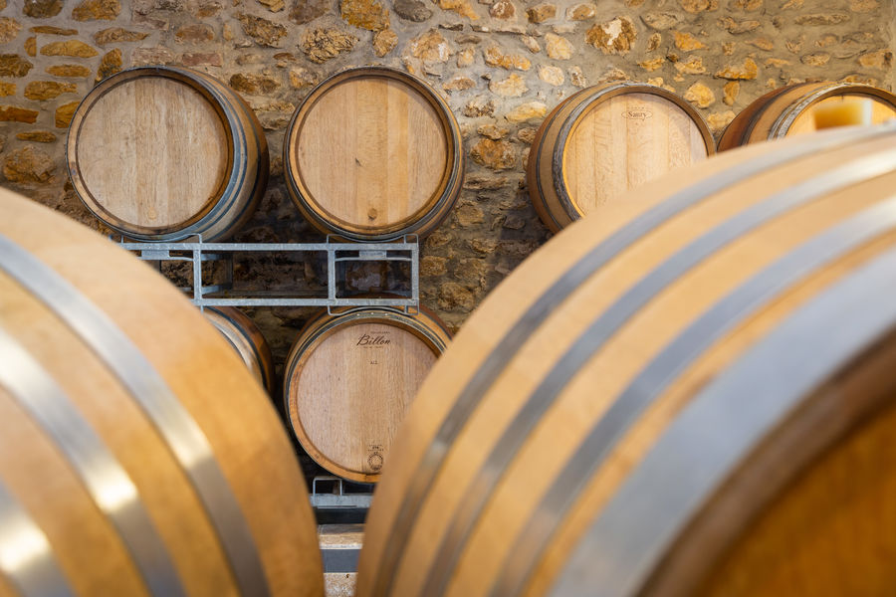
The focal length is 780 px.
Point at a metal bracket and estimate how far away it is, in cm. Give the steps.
Pixel: (268, 298)
Edges: (118, 241), (417, 277)
Size in pixels = √((417 − 118)² + (277 − 241)²) = 301 px
Physical size ≈ 114.7 cm
Depth = focal length × physical size ÷ size in pixels = 780 × 114.7 ÷ 301 = 297.2 cm
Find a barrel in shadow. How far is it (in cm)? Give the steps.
Pixel: (167, 154)
Edges: (70, 128), (267, 178)
Size in pixels = √((267 − 70)² + (178 − 128)²) = 203 px
Physical size ≈ 75.1 cm
Depth = focal length × physical size ÷ size in pixels = 780 × 75.1 ÷ 203 = 288.6 cm
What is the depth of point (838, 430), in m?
0.970
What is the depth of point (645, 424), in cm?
100.9
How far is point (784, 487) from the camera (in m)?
0.972
